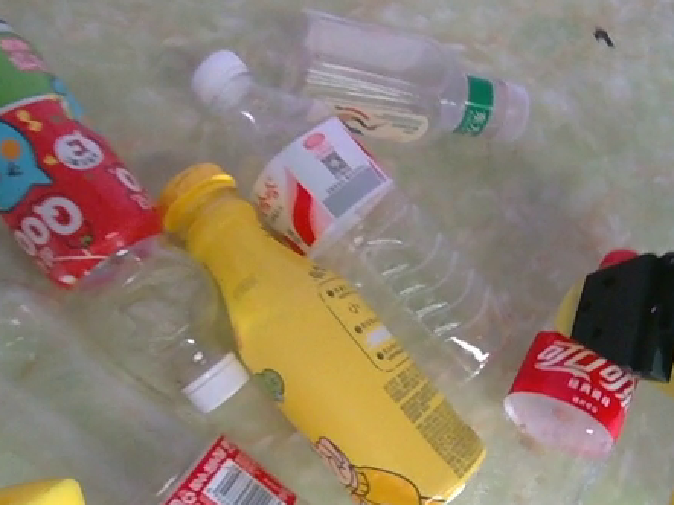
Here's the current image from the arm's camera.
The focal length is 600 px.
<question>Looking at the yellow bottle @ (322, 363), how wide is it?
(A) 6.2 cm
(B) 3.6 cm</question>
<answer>(A) 6.2 cm</answer>
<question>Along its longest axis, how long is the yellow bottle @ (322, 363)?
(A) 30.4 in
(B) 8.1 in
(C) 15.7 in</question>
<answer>(B) 8.1 in</answer>
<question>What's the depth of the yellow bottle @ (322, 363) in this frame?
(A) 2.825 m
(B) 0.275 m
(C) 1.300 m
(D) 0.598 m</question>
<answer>(B) 0.275 m</answer>
